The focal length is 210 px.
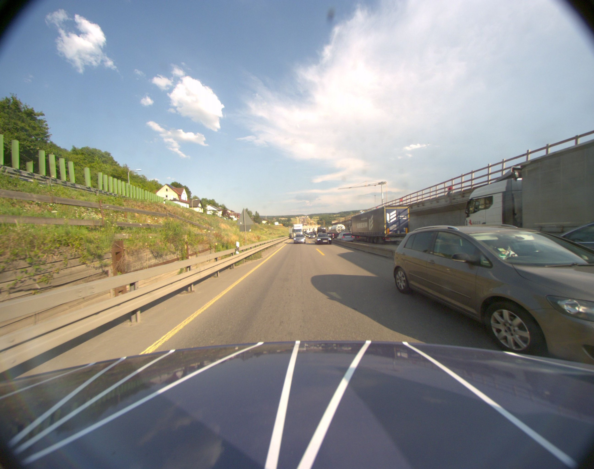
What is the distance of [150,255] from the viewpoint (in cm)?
671

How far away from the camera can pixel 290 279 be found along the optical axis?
7564 millimetres

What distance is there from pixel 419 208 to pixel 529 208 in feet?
65.4

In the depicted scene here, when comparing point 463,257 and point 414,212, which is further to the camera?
point 414,212

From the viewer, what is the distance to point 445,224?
2333 centimetres

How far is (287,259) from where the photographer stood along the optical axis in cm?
1329

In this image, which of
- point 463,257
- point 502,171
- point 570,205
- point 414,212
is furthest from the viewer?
point 414,212

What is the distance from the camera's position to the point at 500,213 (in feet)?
29.6

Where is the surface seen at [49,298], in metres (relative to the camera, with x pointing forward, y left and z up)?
(4.00, 4.77, -1.18)

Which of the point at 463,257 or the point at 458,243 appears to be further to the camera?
the point at 463,257

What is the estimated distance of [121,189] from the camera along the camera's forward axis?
17469mm

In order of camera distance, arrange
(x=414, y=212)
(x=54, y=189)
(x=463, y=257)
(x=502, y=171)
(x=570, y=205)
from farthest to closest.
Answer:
(x=414, y=212) → (x=502, y=171) → (x=54, y=189) → (x=570, y=205) → (x=463, y=257)

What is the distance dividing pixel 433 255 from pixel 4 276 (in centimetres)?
739

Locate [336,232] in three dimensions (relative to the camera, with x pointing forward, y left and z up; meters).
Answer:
(53.04, -9.80, 1.12)

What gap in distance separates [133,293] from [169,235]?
173 inches

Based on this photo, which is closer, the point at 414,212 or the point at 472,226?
the point at 472,226

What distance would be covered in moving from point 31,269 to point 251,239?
68.0 ft

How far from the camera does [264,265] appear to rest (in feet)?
36.8

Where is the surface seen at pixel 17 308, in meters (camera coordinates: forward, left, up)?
(3.52, 4.73, -1.21)

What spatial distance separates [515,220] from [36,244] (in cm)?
1444

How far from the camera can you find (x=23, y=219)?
5.57 metres

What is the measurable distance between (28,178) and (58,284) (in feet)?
32.7

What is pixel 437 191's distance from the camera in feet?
74.4
